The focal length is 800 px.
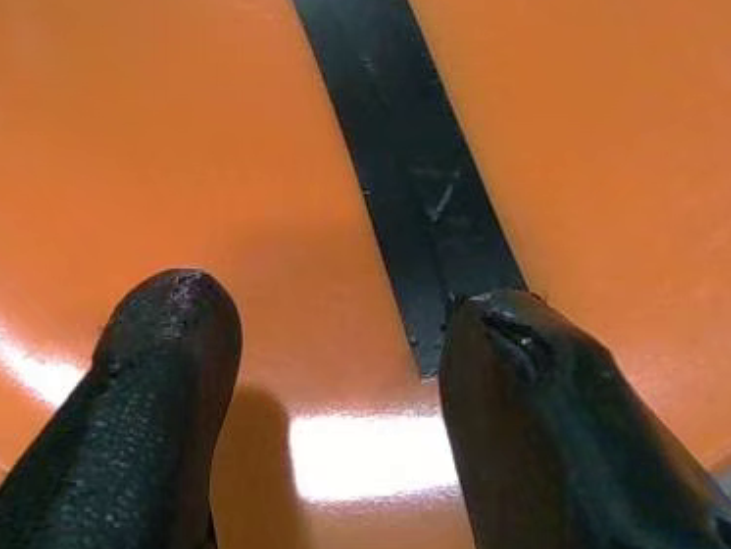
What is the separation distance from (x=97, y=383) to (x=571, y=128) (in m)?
0.083

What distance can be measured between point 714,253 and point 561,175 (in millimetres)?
23

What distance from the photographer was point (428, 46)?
133 mm

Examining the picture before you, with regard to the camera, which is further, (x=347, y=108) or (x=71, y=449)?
(x=347, y=108)

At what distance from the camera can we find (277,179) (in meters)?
0.131

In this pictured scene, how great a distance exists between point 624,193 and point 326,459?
0.057 m

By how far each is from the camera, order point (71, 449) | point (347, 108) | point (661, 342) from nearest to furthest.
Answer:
point (71, 449)
point (661, 342)
point (347, 108)

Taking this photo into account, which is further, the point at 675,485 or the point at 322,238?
the point at 322,238

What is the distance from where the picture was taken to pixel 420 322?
0.387ft

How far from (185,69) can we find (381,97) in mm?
37

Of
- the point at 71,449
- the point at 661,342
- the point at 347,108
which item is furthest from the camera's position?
the point at 347,108

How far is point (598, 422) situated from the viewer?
0.070 meters

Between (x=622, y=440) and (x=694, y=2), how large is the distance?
0.084m

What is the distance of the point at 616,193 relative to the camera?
12.0 cm

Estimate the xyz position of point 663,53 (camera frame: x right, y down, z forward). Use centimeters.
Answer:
(4.4, -3.3, 12.5)

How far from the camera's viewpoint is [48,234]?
0.441 ft

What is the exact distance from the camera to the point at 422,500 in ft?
0.352

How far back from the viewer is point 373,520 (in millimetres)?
107

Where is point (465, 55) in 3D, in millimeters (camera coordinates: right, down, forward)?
(16, -35, 131)

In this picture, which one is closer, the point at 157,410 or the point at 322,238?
the point at 157,410

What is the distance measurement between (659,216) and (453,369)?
0.041 metres

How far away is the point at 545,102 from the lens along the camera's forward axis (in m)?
0.127

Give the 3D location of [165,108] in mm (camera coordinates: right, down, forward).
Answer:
(-36, -29, 139)
